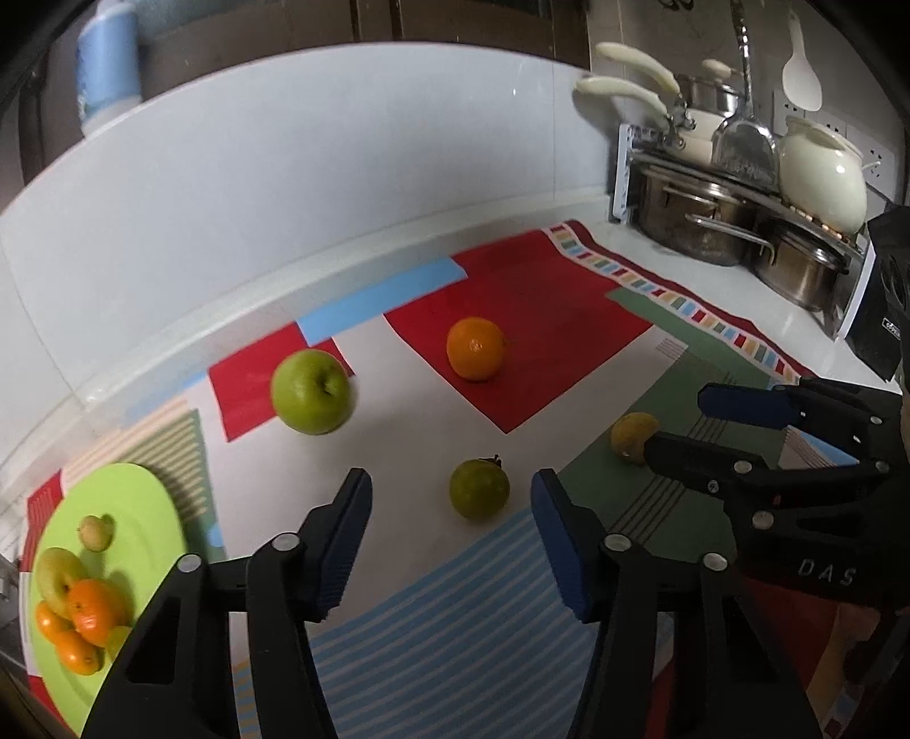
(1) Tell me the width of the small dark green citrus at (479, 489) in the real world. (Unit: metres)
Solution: 0.028
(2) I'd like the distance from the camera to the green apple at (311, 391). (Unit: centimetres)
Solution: 18.2
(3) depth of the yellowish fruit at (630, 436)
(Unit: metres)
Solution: 0.164
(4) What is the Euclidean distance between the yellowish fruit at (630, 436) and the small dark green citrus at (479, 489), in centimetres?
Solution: 8.4
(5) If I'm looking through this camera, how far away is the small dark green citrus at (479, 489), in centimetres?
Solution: 14.9
